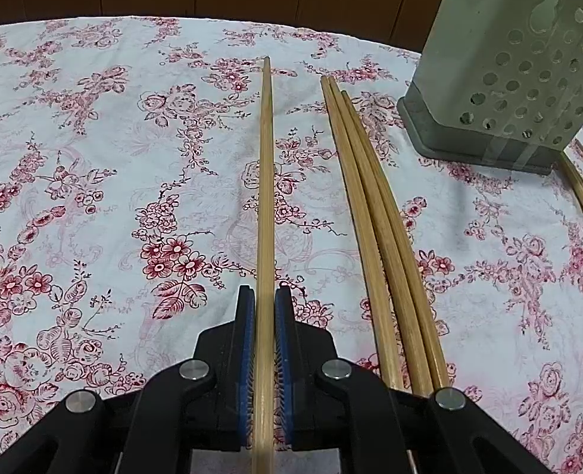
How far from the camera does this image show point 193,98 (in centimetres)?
19.3

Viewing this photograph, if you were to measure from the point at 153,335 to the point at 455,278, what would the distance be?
0.13 meters

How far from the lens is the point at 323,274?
14.4cm

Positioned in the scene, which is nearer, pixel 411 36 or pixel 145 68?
pixel 145 68

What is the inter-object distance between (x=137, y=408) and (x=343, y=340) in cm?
8.2

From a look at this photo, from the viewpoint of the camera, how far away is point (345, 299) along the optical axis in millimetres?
140

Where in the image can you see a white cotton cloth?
[26,207]

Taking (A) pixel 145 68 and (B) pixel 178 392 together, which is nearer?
(B) pixel 178 392

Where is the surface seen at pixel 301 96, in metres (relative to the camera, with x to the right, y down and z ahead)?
(0.007, -0.085, 0.212)

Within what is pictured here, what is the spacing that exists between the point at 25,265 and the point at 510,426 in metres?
0.21

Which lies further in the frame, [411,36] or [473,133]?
[411,36]

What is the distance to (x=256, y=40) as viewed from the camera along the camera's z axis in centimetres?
24.6

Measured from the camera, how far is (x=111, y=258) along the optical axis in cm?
12.9

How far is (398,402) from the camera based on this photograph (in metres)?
0.07

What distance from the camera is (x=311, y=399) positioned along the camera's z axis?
0.07m

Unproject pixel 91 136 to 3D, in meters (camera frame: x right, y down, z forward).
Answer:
(-0.102, -0.050, 0.163)

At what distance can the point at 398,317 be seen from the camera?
0.14 metres

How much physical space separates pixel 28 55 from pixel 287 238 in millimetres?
242

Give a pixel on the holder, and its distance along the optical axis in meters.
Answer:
(521, 57), 0.144 meters
